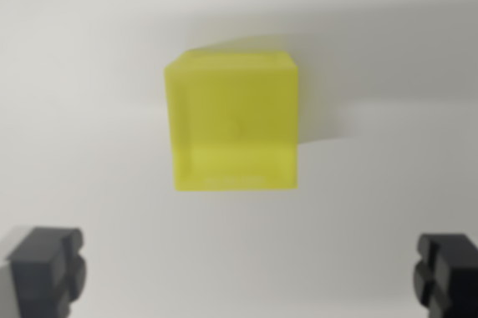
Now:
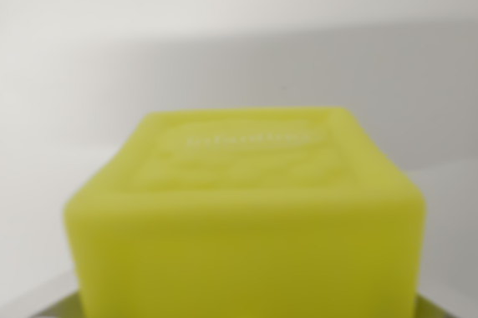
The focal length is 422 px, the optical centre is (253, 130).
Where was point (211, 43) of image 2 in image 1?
[203, 27]
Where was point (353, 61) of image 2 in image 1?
[315, 43]
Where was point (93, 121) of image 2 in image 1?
[109, 88]
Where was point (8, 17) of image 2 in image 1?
[44, 4]
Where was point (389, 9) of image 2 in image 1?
[343, 2]
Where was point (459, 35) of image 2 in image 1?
[397, 23]
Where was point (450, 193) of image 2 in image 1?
[392, 149]
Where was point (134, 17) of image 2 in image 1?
[144, 5]
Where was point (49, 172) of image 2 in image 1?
[73, 129]
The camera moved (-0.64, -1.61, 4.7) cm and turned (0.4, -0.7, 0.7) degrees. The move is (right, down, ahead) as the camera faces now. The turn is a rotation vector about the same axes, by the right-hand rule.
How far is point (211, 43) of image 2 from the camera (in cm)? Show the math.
Match in image 1: (203, 27)
Lens distortion: small
With the camera's turn undone = (203, 27) rotated by (-0.4, 0.7, -0.7) degrees = (207, 31)
Shift in y = 31 - 43 = -12 px
Pixels from centre = 31 - 130 = -99 px
Depth = (focal length * move down - pixels from centre * move ahead) / shift = (422 * (-1.61) - (-99) * 4.7) / (-12) = (-679.42 - (-465.3)) / (-12) = -214.12 / (-12) = 17.8 cm
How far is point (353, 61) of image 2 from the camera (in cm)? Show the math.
Match in image 1: (315, 43)
Lens distortion: small
With the camera's turn undone = (315, 43) rotated by (-0.4, 0.7, -0.7) degrees = (319, 45)
Shift in x = 319 - 353 = -34 px
Pixels from centre = 319 - 253 = 66 px
Depth = (focal length * move right - pixels from centre * move ahead) / shift = (422 * (-0.64) - 66 * 4.7) / (-34) = (-270.08 - 310.2) / (-34) = -580.28 / (-34) = 17.1 cm
